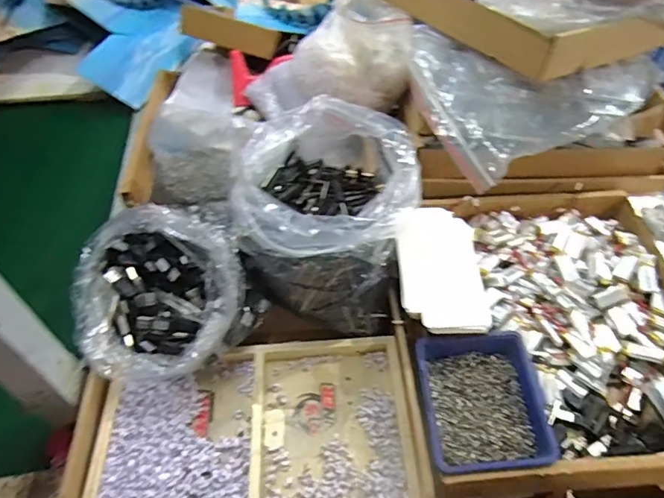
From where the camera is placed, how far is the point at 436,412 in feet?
1.714

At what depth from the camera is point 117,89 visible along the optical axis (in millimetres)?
944

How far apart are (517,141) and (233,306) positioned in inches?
16.35

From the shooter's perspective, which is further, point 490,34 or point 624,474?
point 490,34

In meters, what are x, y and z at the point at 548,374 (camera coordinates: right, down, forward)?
(0.254, 0.147, 0.570)

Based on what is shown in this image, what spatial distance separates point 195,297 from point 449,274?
12.33 inches

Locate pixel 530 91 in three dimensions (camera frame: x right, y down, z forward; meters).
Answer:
(0.270, -0.215, 0.649)

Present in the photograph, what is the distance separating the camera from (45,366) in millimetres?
478

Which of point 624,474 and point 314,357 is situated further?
point 314,357

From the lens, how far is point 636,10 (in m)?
0.607

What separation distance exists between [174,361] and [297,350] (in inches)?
5.50

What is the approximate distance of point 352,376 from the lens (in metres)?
0.589

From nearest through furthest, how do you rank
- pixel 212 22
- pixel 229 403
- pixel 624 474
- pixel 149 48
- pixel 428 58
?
pixel 624 474 → pixel 229 403 → pixel 428 58 → pixel 212 22 → pixel 149 48

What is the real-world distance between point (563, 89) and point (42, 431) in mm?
757

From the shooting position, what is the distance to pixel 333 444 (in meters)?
0.535

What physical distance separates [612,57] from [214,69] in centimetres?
68.0

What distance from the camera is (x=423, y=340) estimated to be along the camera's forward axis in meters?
0.551

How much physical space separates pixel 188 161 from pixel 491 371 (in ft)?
1.651

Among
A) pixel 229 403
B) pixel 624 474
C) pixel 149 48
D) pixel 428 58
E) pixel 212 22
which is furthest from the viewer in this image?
pixel 149 48

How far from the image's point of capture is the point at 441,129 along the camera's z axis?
25.30 inches

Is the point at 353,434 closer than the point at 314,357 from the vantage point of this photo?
Yes

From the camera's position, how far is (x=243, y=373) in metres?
0.590

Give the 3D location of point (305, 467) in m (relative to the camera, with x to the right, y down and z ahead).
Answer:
(-0.027, 0.228, 0.526)
